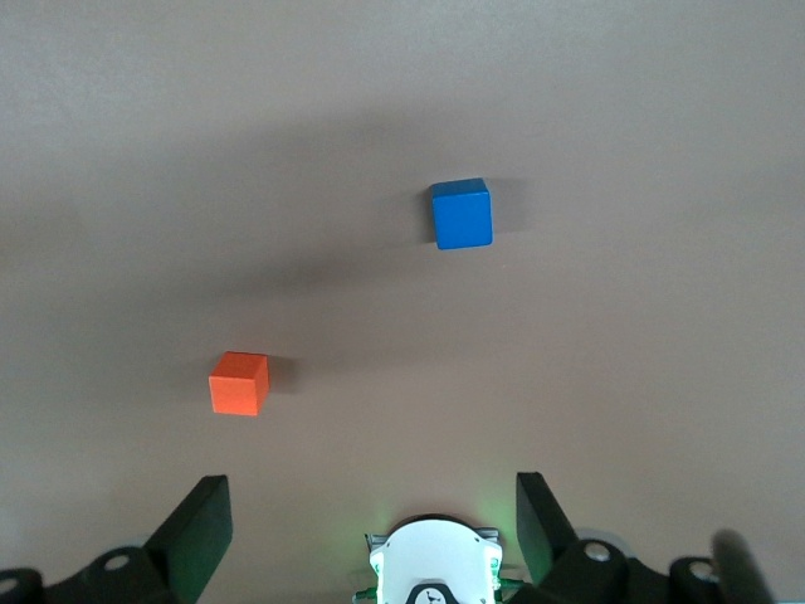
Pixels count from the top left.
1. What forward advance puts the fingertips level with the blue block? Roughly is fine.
approximately 27 centimetres
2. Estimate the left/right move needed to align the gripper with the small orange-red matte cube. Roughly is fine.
16 centimetres to the left
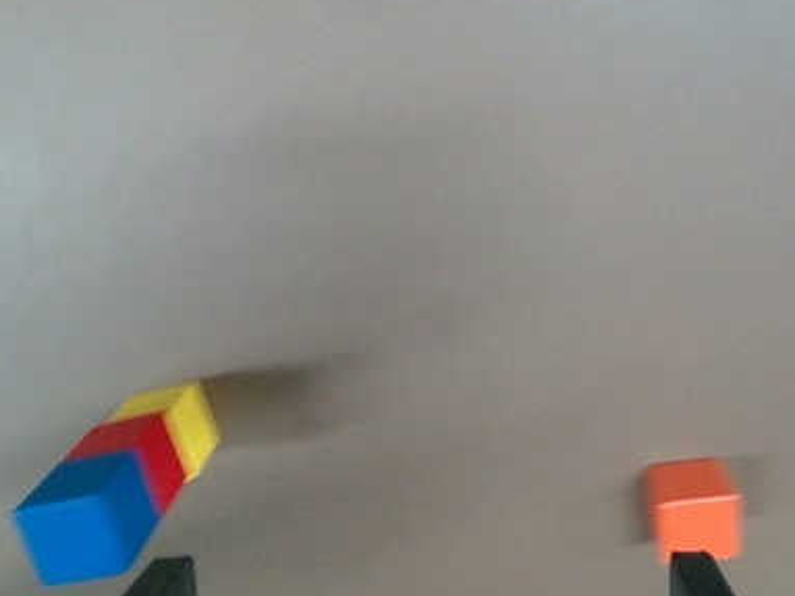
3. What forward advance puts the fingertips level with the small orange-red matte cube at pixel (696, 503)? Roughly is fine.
approximately 35 centimetres
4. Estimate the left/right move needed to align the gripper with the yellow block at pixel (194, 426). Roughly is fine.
18 centimetres to the left
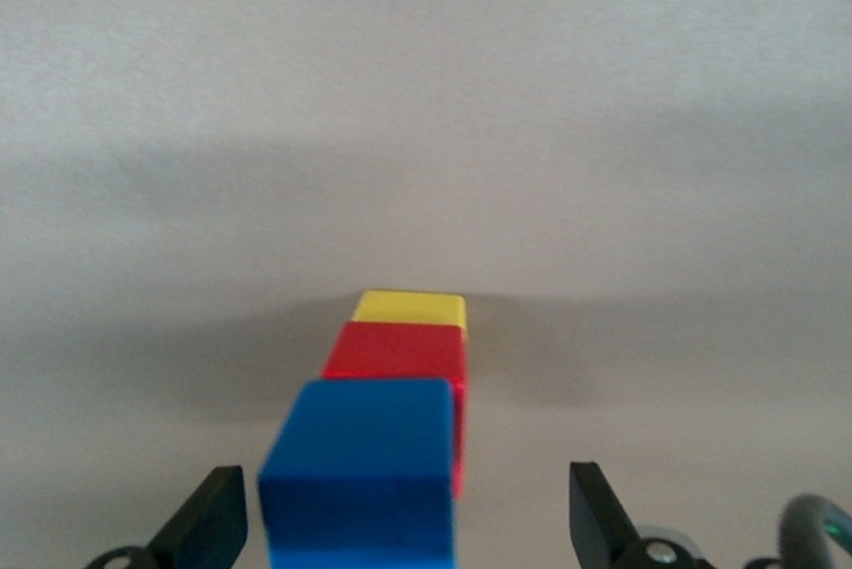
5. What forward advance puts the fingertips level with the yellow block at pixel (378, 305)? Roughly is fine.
approximately 10 centimetres
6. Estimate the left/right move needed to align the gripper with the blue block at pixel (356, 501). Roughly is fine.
1 centimetre to the left
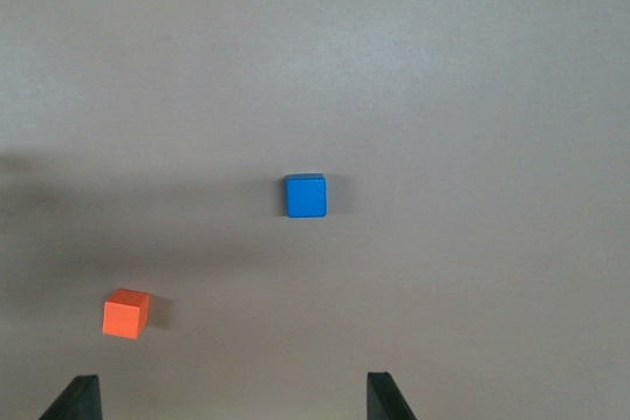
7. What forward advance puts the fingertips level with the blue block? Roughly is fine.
approximately 41 centimetres
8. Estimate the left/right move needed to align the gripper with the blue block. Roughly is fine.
7 centimetres to the right
